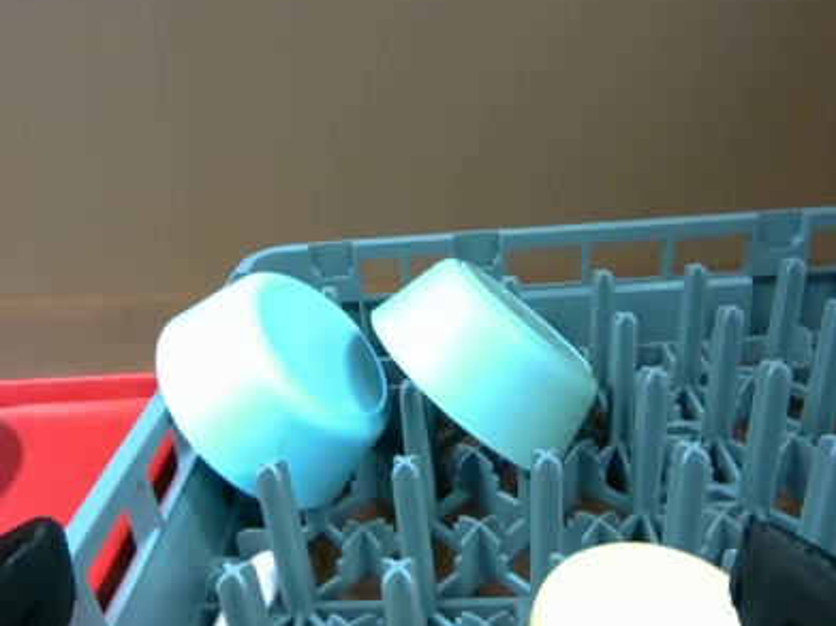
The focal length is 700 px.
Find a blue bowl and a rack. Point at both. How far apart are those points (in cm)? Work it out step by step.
Blue bowl: at (272, 387), depth: about 29.5 cm
Rack: at (796, 238), depth: about 43.0 cm
Gap in the image plane: about 31.0 cm
Depth gap = 43.0 - 29.5 = 13.5 cm
Total distance = sqrt(gap in the image plane^2 + depth gap^2) = sqrt(31.0^2 + 13.5^2) = 33.8 cm
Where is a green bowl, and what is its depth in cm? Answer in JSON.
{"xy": [486, 355], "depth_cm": 30.1}
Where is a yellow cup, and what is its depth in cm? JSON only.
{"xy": [625, 612], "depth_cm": 16.5}
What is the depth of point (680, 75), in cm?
54.0
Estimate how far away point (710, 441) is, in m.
0.373
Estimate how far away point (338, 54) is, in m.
0.555
